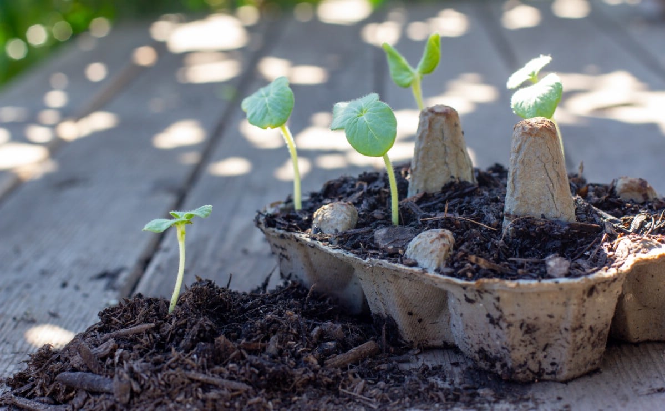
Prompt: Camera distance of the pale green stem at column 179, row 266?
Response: about 48.0 centimetres

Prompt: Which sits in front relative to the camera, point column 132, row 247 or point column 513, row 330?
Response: point column 513, row 330

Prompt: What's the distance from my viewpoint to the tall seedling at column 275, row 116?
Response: about 48.9 centimetres

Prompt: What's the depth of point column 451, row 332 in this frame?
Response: about 47.5 centimetres

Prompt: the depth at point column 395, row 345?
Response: about 48.6 centimetres

